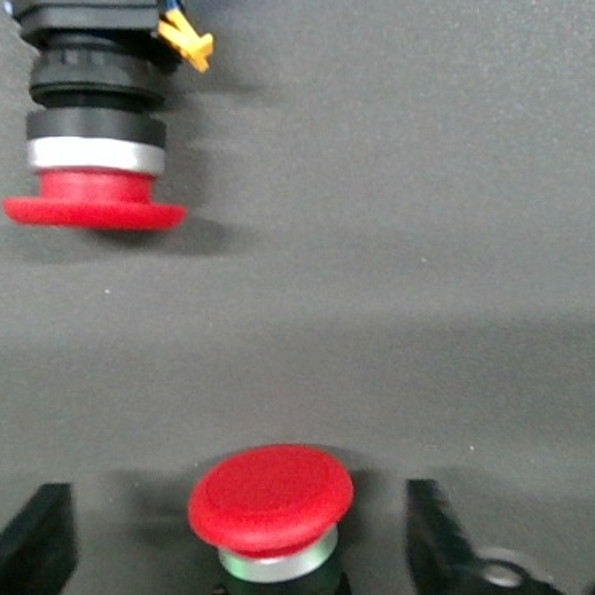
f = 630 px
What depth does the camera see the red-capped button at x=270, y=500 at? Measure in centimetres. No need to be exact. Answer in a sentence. Measured from the camera, the red-capped button at x=270, y=500 is 14 cm away.
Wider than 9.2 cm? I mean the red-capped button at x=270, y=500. Nope.
